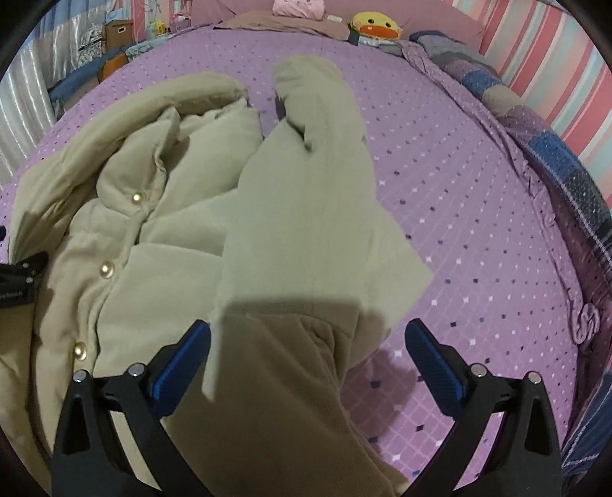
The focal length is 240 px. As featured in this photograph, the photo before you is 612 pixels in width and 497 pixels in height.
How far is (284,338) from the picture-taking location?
0.370ft

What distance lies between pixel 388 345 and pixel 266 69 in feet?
1.936

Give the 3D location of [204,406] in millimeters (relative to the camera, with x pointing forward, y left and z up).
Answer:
(89, 49, -77)

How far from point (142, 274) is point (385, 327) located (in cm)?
17.9

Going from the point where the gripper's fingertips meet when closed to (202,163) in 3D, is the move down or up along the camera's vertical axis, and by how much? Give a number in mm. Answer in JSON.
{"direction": "up", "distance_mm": 115}

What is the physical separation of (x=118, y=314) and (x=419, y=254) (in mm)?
288

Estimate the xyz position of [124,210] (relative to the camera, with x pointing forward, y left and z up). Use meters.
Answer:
(0.165, 0.163, 0.036)

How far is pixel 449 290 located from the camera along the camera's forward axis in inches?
8.84

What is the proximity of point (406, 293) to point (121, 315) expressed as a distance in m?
0.212

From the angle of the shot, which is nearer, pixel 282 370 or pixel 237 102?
pixel 282 370

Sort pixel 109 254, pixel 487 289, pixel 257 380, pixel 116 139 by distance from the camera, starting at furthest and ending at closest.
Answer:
pixel 487 289 > pixel 116 139 > pixel 109 254 > pixel 257 380

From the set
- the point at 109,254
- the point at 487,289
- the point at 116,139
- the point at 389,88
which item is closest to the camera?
the point at 109,254

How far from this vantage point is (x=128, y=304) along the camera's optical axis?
128mm

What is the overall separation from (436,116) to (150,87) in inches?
23.73

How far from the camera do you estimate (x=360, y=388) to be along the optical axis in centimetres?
16.7

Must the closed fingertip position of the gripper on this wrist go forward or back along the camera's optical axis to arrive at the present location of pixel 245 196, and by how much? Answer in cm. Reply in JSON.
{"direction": "forward", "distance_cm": 3.9}

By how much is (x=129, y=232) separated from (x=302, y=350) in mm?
168

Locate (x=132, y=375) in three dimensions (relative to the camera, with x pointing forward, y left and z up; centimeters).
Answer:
(5.8, 6.1, -4.4)

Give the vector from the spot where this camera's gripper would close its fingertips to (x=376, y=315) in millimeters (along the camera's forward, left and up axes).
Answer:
(24, -48, -8)

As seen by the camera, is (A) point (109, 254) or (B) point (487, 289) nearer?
(A) point (109, 254)

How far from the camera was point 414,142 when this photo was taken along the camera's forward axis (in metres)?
0.355

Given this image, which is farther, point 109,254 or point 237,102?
point 237,102

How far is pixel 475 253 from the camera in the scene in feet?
0.845

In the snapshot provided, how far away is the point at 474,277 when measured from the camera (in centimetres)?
23.9

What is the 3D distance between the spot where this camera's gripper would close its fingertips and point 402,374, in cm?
12.3

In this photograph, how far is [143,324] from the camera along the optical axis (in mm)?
121

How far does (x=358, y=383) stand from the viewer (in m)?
0.170
